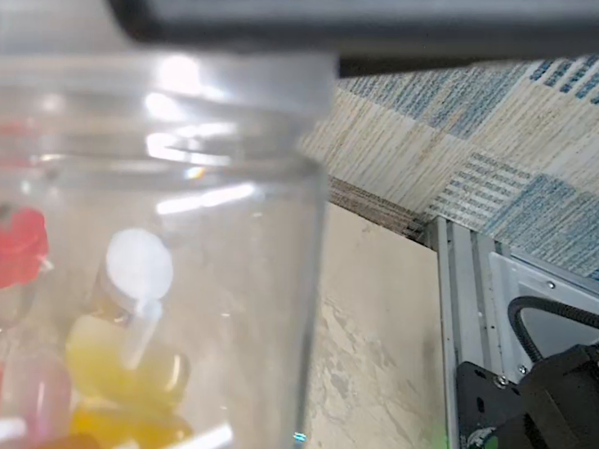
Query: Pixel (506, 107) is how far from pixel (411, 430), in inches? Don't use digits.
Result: thirteen inches
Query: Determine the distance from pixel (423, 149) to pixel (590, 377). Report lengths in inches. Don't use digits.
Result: thirteen inches
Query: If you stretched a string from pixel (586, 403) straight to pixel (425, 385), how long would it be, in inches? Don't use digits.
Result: six inches
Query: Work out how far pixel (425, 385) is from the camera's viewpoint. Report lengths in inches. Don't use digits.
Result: twenty-three inches
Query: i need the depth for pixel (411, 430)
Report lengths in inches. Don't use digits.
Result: twenty-two inches
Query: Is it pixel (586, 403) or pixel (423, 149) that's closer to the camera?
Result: pixel (586, 403)
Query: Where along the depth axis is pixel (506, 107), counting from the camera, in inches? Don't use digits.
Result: twenty-seven inches
